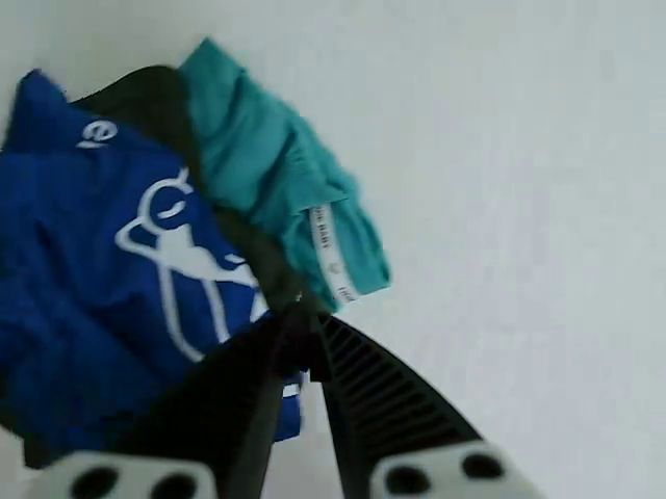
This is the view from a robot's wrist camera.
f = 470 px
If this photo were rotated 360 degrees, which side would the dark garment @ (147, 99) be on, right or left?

left

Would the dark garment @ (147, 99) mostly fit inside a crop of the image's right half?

no

